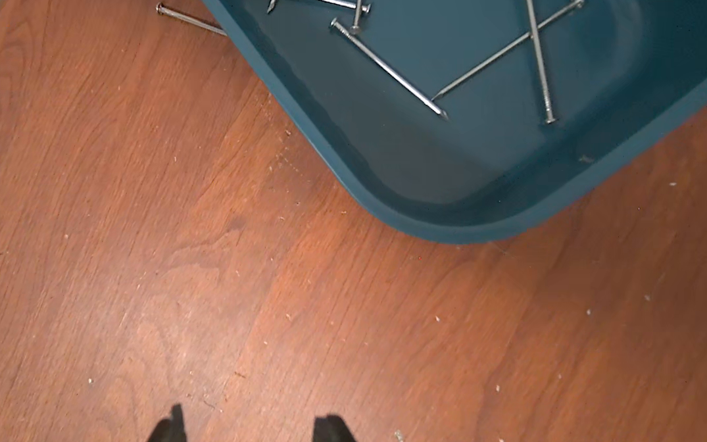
What's the range from the camera to the surface at (x=369, y=275)? Measure in cm.
The camera is 23.4 cm from the surface at (x=369, y=275).

how far the surface at (x=451, y=180) from the surface at (x=699, y=92)
Measure in cm.
About 9.0 cm.

Find out if the surface at (x=123, y=143) is farther than 37 cm from the camera
Write 1 for yes and 0 for no.
0

Say the depth of the surface at (x=699, y=92). Measure in cm.
Approximately 16.6 cm.

How far off is the surface at (x=451, y=180) from whoever took this picture? Measure in cm.
Around 22.9 cm.

Under 30 cm from the camera, the surface at (x=358, y=412)? Write 1 for yes and 0 for no.
1

What is the distance between the camera and the surface at (x=6, y=25)? Measure in cm.
23.8 cm or so.

